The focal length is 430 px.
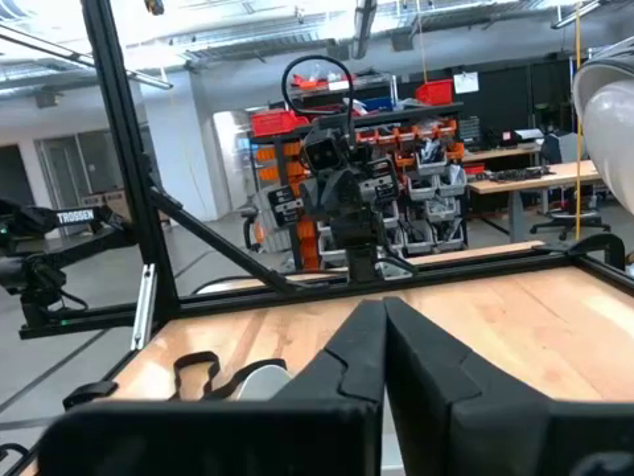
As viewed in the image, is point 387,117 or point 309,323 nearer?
point 309,323

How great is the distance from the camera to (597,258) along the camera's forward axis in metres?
0.691

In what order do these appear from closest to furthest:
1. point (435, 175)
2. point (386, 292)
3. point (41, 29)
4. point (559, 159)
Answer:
point (386, 292) < point (435, 175) < point (559, 159) < point (41, 29)

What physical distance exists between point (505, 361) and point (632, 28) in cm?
547.8

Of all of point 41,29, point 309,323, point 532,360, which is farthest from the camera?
point 41,29

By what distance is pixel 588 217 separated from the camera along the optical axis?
3434 millimetres

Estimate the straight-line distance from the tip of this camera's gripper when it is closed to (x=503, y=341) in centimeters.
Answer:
46.4

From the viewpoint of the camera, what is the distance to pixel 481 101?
405.4 cm

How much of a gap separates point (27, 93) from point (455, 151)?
497.8 centimetres

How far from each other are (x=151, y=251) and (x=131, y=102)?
24.6 centimetres

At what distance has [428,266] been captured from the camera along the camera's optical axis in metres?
0.774

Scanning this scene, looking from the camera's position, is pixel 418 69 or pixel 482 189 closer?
pixel 482 189

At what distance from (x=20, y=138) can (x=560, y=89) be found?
581.7 cm

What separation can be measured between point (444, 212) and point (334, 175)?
5.750 ft

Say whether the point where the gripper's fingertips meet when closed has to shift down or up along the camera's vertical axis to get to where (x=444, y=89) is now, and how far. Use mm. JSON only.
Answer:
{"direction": "up", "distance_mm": 808}

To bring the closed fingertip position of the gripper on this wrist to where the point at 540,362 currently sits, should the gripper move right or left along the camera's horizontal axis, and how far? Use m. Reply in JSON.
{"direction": "right", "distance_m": 0.228}

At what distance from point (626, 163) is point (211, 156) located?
17.146 ft

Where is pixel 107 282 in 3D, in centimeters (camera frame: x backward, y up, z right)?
(-395.7, -40.0, -188.8)

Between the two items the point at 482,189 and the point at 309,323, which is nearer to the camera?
the point at 309,323

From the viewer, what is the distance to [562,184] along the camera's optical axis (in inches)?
84.12

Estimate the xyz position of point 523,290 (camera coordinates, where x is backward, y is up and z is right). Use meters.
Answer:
(-0.645, -0.081, 0.320)

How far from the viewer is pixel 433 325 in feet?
0.273

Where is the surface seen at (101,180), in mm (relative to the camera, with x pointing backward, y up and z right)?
(-5159, 676, -2535)

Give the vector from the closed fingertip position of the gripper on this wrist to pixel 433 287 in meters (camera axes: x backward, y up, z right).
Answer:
(-0.608, -0.065, 0.182)

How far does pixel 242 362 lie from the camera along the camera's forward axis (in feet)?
1.856

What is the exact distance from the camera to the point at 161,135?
5073 millimetres

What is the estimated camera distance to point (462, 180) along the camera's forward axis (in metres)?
2.137
